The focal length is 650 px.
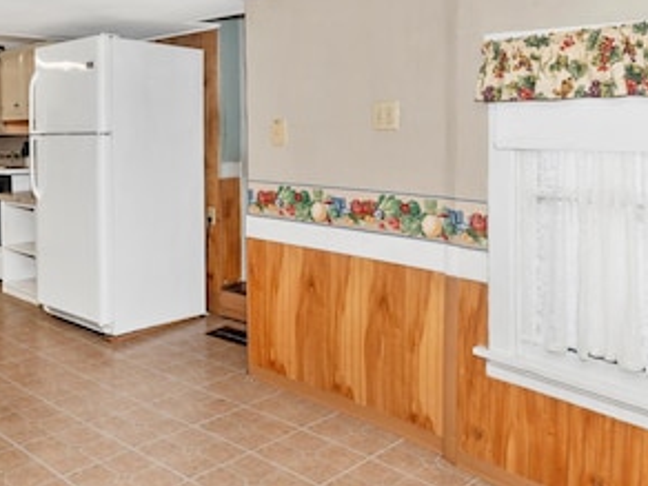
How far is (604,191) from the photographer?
97.1 inches

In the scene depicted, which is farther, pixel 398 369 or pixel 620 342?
pixel 398 369

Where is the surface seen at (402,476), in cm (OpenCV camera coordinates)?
(27, 91, 284)

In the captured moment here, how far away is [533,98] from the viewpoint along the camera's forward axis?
2.54m

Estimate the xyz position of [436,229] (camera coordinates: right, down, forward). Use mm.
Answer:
(441, -71, 2960)

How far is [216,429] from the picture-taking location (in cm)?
307

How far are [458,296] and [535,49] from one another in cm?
101

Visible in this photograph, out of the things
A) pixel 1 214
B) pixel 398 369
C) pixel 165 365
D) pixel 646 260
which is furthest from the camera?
pixel 1 214

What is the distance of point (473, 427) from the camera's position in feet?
9.53

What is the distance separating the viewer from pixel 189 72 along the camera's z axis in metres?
4.39

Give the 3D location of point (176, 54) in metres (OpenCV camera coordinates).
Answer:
(-1.01, -1.30, 4.27)

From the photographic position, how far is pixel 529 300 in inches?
107

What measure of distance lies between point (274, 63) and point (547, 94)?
1473 millimetres

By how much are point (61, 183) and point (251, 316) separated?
5.32 feet

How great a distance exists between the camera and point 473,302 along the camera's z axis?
2855 millimetres

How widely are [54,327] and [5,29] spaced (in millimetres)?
2246

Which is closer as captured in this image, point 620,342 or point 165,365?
point 620,342

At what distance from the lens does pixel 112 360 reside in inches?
149

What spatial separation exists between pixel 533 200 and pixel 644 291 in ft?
1.47

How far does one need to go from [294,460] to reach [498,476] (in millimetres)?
775

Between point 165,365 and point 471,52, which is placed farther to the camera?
point 165,365

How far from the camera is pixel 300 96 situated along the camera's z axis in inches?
133

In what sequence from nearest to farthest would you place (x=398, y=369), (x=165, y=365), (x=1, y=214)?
(x=398, y=369)
(x=165, y=365)
(x=1, y=214)
